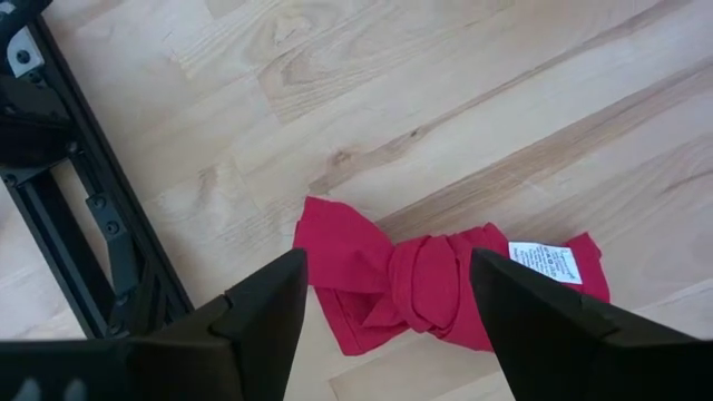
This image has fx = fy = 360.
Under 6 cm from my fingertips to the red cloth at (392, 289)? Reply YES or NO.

NO.

